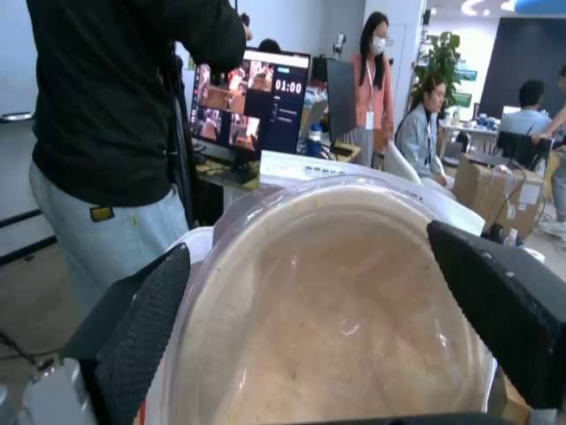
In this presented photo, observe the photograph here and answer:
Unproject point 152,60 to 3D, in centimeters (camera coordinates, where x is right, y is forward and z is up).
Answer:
(-32.2, 70.4, 28.9)

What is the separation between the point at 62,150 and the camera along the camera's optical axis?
2.195 ft

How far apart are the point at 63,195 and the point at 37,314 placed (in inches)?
56.84

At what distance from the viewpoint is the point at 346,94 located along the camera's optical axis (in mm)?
1771

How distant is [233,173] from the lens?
1.417 meters

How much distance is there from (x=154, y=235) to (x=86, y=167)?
8.03 inches

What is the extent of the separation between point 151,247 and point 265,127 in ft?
2.225

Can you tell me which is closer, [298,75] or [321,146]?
[298,75]

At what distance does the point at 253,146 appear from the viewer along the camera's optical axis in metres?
1.326

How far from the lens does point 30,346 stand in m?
1.524

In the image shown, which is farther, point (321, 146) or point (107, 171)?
point (321, 146)

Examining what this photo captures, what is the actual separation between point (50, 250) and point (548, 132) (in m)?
3.882

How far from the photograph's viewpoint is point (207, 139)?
1431mm

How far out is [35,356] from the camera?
1.470m

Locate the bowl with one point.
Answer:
(342, 307)

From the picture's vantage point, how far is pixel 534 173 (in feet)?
5.624

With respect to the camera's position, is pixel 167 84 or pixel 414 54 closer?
pixel 167 84

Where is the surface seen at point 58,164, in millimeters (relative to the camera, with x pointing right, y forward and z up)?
(-535, 677, 92)
